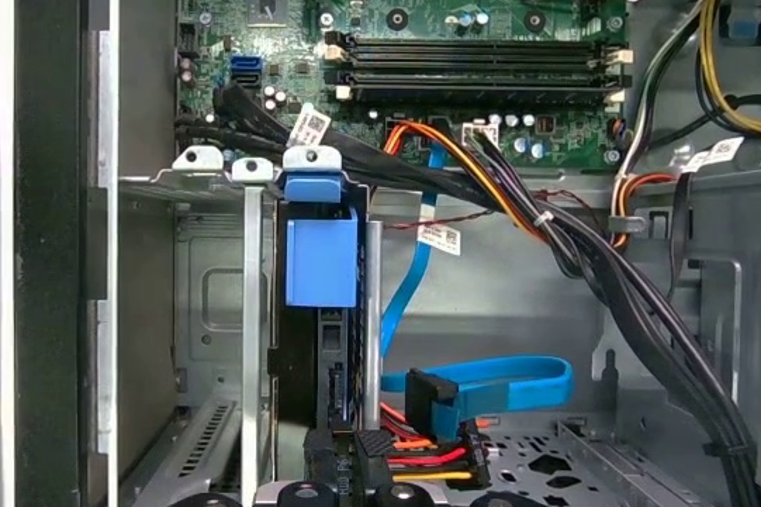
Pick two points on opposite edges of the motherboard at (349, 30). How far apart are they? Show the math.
Real span ≈ 24.5 cm
Edge pixels: (179, 28), (626, 34)
Span in the image = √((626 − 179)² + (34 − 28)²) = 447 px
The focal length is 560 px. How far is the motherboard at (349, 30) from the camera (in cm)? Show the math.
Distance from the camera = focal length × real span / span in the image = 560 × 24.5 / 447 = 30.7 cm
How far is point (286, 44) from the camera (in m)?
0.31
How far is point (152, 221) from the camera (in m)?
0.27
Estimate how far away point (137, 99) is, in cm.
23.0
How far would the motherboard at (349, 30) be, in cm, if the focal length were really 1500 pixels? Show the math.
Distance from the camera = focal length × real span / span in the image = 1500 × 24.5 / 447 = 82.2 cm
